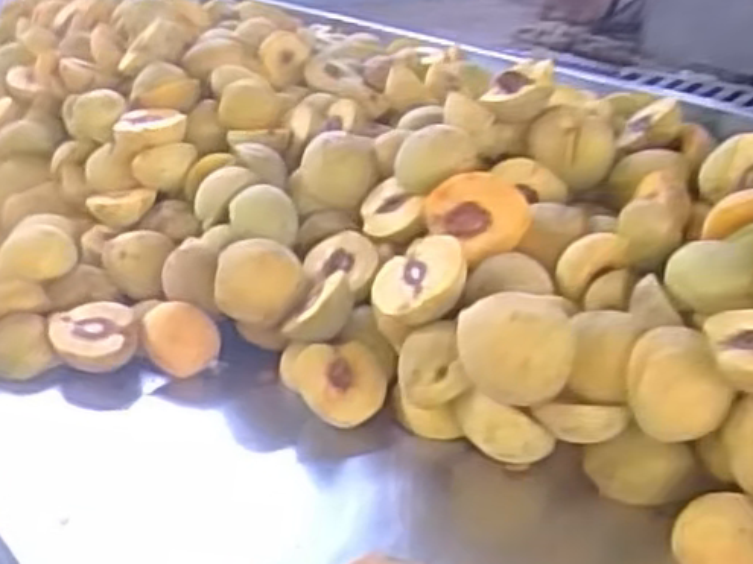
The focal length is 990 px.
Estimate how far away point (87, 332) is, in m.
0.80
